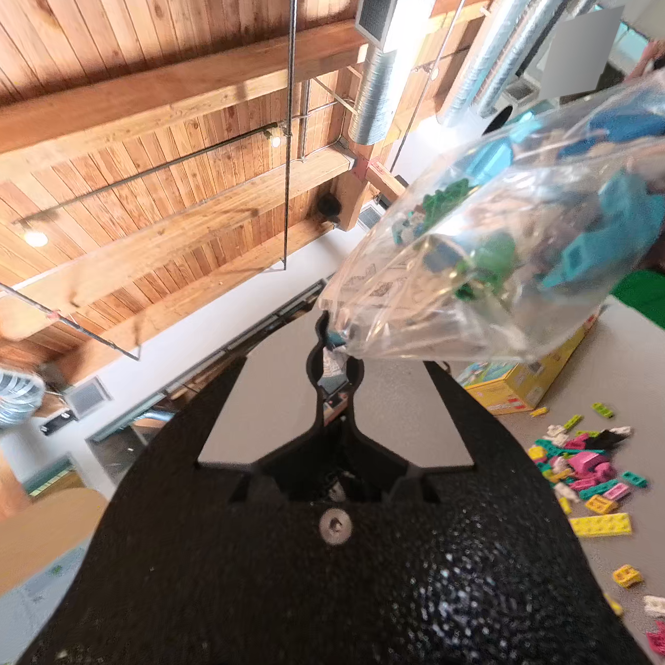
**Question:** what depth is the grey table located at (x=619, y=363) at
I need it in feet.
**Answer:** 1.2

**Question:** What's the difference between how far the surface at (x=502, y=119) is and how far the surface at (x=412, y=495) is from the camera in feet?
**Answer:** 7.4

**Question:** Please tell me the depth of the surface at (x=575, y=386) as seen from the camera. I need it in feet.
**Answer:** 1.3

